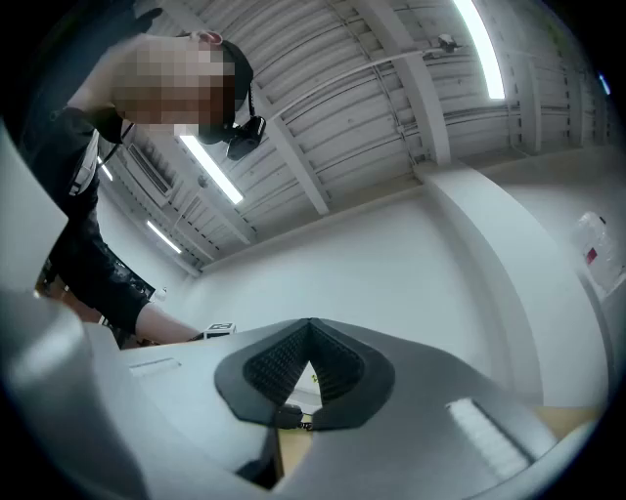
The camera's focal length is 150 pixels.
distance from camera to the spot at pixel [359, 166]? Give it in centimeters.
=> Around 165.4 centimeters.
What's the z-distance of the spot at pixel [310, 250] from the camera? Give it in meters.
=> About 1.696 meters.
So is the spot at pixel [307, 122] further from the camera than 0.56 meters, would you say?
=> Yes
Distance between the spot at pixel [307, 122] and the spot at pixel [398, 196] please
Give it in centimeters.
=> Around 134.0 centimeters, point to point.
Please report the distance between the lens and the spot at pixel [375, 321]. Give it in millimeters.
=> About 922 millimeters.
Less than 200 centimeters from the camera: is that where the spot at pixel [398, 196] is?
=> Yes
